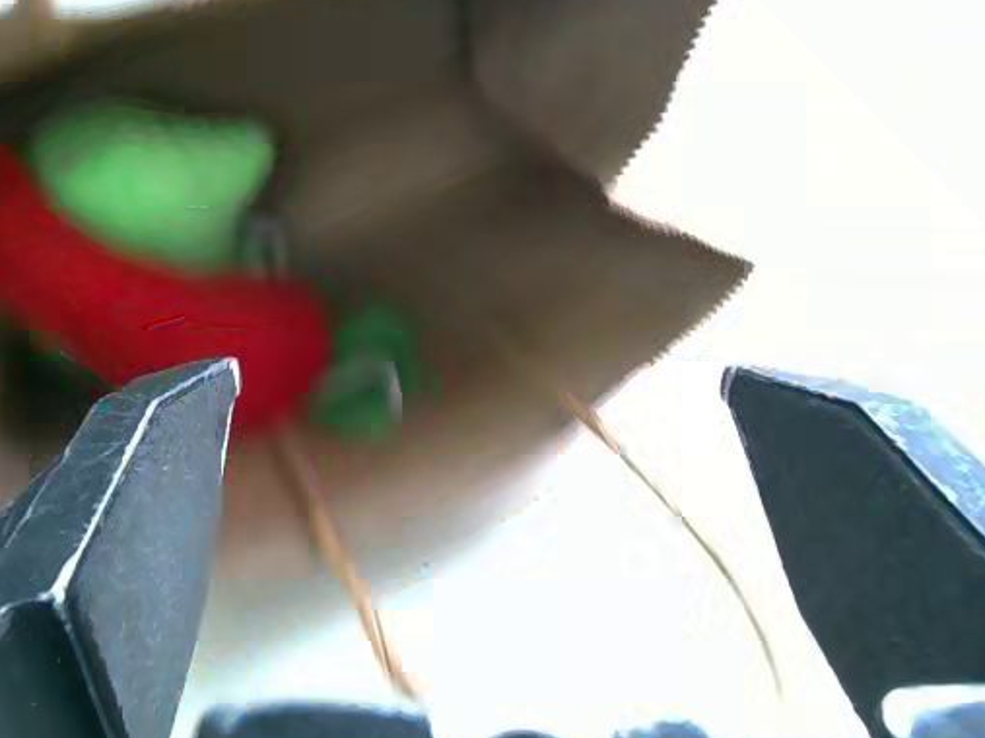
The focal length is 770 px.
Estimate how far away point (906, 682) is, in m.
0.07
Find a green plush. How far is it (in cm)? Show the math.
Location: (154, 183)
Endpoints: (33, 172), (251, 200)
Apparent span = √((251 − 33)² + (200 − 172)²) = 220 px
True span ≈ 6.0 cm
Distance from the camera = focal length × true span ÷ apparent span = 770 × 6.0 ÷ 220 = 21.0 cm
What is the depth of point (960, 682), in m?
0.06
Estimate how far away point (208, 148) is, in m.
0.22
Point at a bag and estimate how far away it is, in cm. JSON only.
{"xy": [457, 74], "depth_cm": 27.8}
